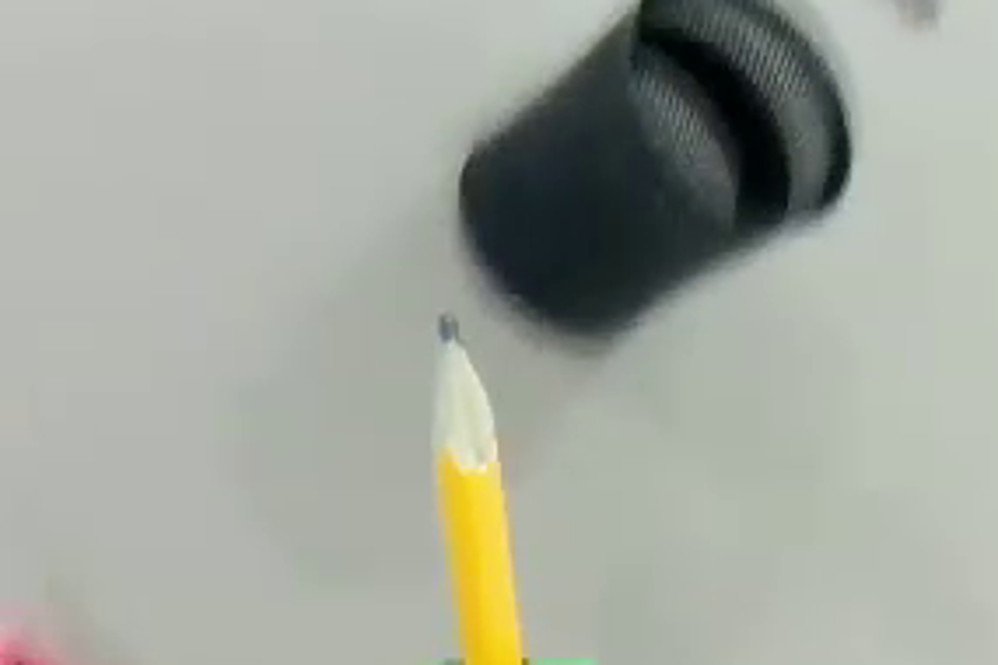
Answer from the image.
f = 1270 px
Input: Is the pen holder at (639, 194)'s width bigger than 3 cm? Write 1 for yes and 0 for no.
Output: 1
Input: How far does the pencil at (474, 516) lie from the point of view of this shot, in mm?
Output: The distance from the camera to the pencil at (474, 516) is 139 mm.
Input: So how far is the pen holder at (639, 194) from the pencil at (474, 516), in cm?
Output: In the real scene, the pen holder at (639, 194) and the pencil at (474, 516) are separated by 22 cm, point to point.
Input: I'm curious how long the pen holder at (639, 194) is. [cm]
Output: The estimate for the length of the pen holder at (639, 194) is 12 cm.
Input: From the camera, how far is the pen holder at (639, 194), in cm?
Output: The depth of the pen holder at (639, 194) is 34 cm.
